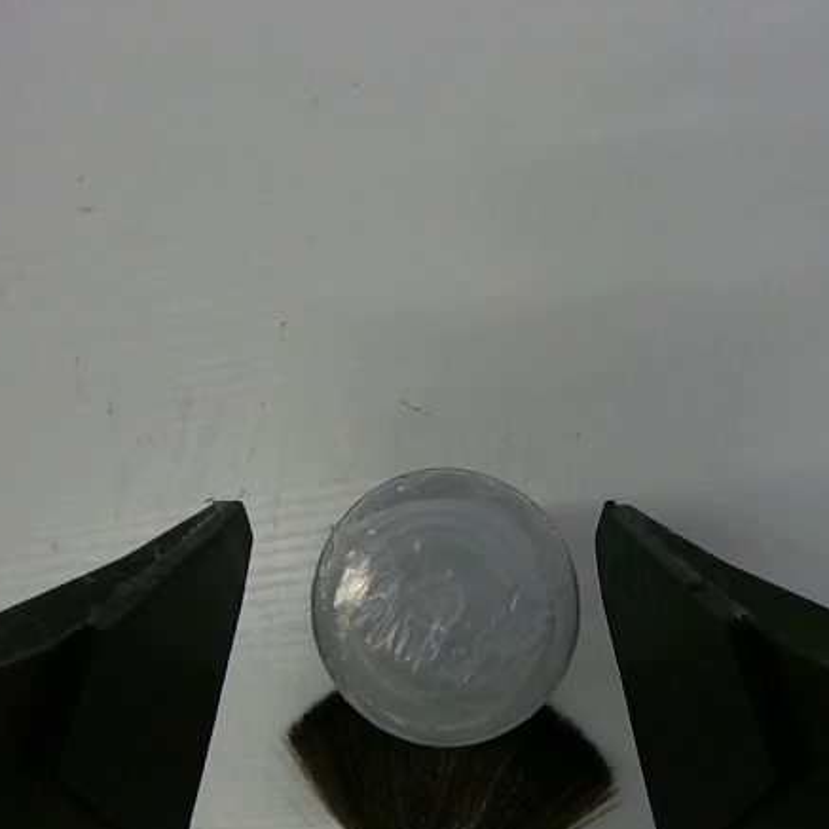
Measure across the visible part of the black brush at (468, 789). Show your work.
True size ≈ 7.7 cm
Endpoints: (309, 778), (609, 800)
Apparent size = sqrt((609 - 309)^2 + (800 - 778)^2) = 301 px
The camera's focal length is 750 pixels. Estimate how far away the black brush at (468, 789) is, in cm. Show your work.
Depth = focal length * true size / apparent size = 750 * 7.7 / 301 = 19.2 cm
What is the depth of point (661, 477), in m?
0.206
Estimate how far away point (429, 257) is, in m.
0.224
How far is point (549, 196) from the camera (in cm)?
22.6
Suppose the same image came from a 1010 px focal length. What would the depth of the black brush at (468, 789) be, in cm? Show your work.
Depth = focal length * true size / apparent size = 1010 * 7.7 / 301 = 25.8 cm
